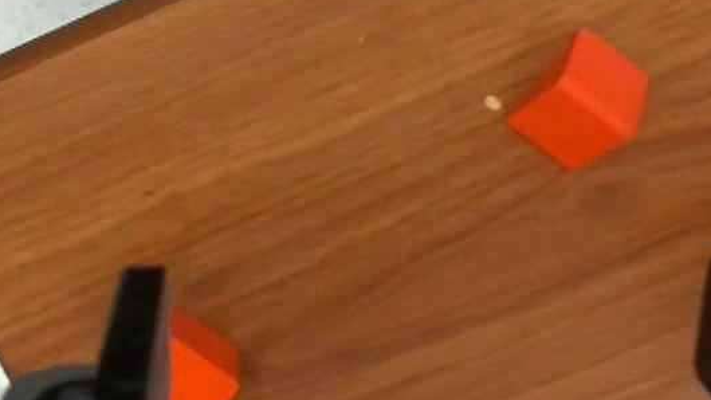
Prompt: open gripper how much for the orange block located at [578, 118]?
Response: About 3.3 centimetres

